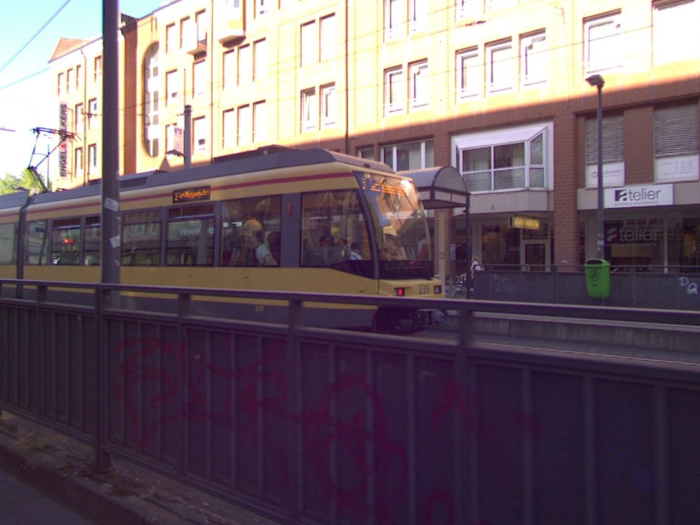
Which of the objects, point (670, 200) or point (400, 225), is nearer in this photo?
point (400, 225)

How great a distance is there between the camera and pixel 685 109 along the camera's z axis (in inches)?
762

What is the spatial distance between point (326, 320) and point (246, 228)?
17.6ft

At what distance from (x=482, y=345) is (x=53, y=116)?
149 ft

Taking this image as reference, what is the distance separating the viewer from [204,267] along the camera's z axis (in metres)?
11.5

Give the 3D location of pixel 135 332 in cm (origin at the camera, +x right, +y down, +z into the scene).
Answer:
(-423, 134, 1133)

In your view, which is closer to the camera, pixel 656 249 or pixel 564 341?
pixel 564 341

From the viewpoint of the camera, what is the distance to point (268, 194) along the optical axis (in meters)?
10.3

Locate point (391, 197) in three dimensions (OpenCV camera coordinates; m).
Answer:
(0.70, -1.09, 10.21)

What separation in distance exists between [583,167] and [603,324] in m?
12.8

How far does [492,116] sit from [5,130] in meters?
32.0

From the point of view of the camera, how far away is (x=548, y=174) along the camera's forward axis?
2171 centimetres

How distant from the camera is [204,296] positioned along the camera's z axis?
11.4 meters

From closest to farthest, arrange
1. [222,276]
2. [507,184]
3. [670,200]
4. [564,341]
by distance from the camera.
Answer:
[564,341], [222,276], [670,200], [507,184]

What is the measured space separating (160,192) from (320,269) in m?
4.76

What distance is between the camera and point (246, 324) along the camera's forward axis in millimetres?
11103

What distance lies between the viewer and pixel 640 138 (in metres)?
19.9

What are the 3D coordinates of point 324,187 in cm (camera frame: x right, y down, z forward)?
(-44, -121, 977)

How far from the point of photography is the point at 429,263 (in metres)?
10.3

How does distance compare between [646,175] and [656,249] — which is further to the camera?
[656,249]

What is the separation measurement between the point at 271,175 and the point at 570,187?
1411cm

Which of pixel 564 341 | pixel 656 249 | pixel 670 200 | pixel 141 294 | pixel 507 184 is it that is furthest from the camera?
pixel 656 249

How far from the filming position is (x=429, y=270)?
10.4 meters
